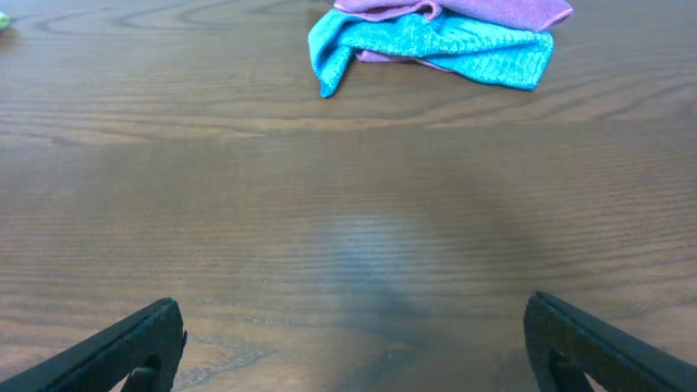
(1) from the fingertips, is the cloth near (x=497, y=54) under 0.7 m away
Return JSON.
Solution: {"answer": true}
